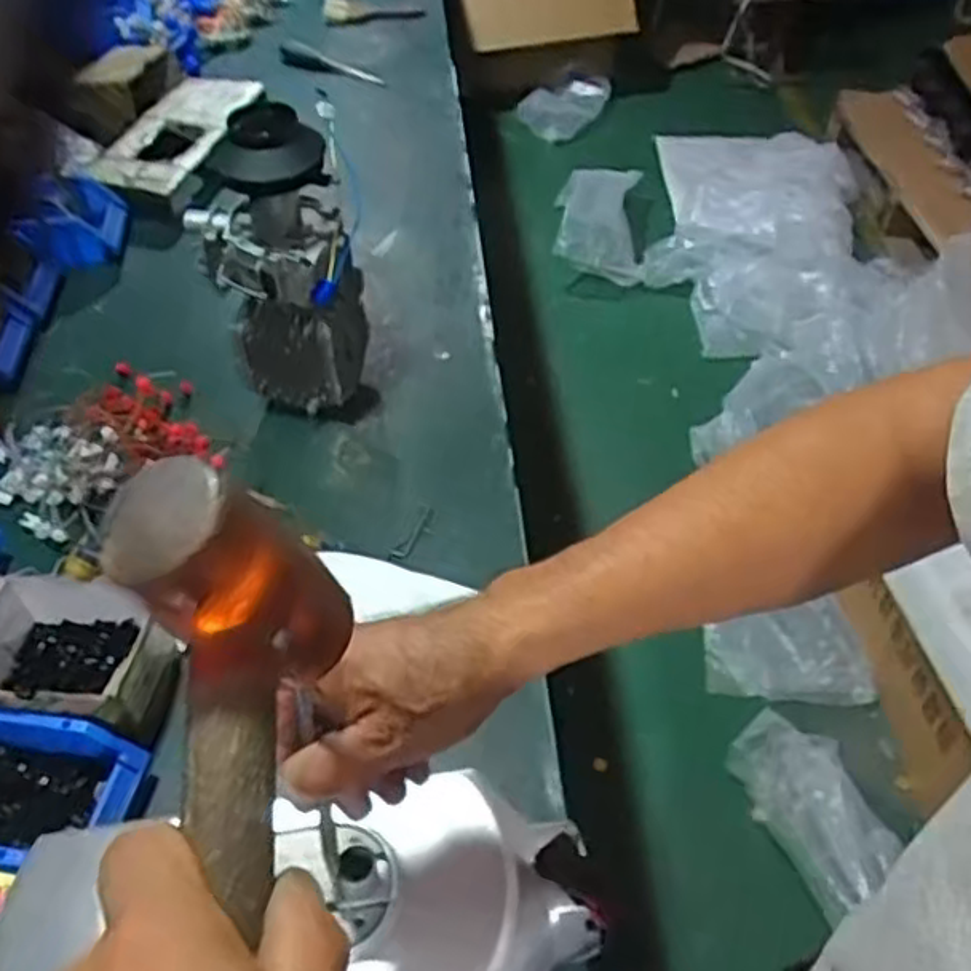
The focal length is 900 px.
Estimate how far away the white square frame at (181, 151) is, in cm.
137.9
